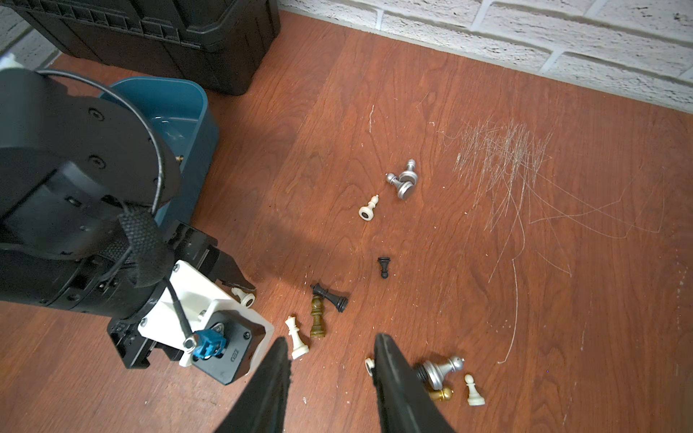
Please estimate the fingertips' distance from the white pawn near (x=473, y=391). Use cm. Tell me briefly.
Close to 24.0 cm.

